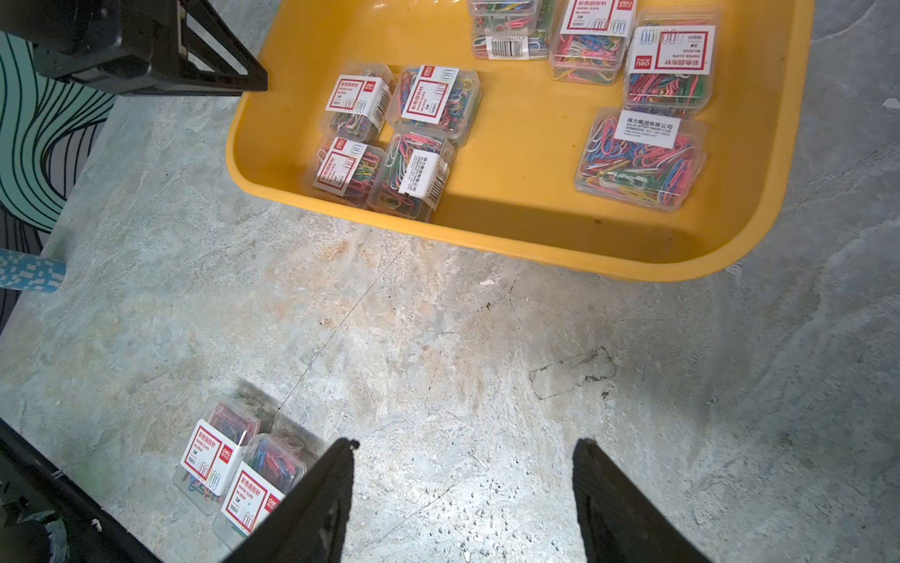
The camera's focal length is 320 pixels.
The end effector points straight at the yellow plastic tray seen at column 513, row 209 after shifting 4 centimetres to the right and 2 centimetres up.
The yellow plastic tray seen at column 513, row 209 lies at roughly 25 centimetres from the camera.
